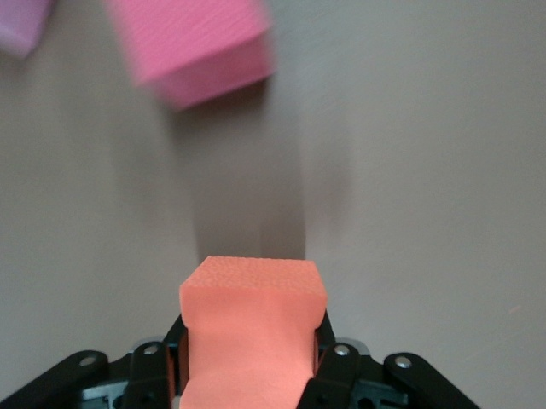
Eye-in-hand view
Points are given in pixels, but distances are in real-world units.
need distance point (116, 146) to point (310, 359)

6.6 inches

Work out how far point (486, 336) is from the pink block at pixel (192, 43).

9.4 inches

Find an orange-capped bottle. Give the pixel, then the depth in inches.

This photo doesn't show any orange-capped bottle.

